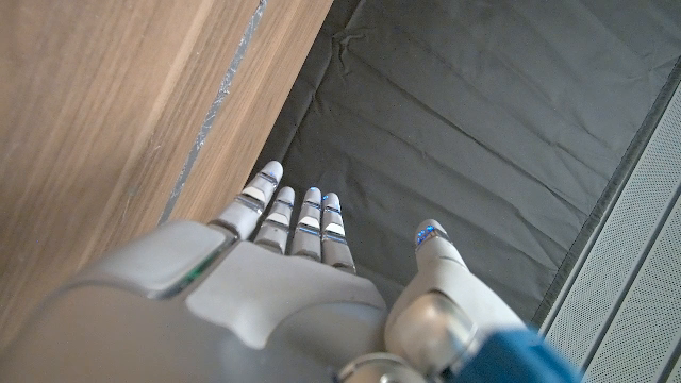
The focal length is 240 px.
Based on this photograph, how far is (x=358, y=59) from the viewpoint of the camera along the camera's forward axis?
52.9 centimetres

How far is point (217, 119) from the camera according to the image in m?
0.287

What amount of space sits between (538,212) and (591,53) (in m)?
0.372

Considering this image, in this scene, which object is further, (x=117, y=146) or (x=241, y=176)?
(x=241, y=176)

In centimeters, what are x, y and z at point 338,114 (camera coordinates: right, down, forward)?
(-1.2, -17.8, 53.4)

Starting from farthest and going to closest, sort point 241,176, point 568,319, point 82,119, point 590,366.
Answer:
1. point 568,319
2. point 590,366
3. point 241,176
4. point 82,119

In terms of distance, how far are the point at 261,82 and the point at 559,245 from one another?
774 mm

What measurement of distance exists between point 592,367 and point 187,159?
158.9 centimetres

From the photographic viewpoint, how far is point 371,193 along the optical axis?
555 millimetres

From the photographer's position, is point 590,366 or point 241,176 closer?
point 241,176

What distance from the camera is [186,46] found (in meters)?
0.190

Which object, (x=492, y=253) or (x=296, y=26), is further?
(x=492, y=253)

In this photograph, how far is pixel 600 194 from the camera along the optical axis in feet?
2.014

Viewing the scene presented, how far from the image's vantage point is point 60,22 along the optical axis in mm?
112

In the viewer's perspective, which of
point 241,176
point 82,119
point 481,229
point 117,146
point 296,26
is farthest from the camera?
point 481,229

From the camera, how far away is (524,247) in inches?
23.84

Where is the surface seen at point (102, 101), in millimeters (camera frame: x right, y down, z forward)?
(-150, -56, 148)

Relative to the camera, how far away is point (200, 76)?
223 mm

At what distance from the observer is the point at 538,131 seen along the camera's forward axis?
1.917ft

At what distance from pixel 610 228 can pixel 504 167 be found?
1.116m

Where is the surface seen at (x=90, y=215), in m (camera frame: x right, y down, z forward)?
(-0.191, 0.011, 0.179)

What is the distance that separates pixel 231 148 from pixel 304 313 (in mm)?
358

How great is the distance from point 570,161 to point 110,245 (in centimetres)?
87.8
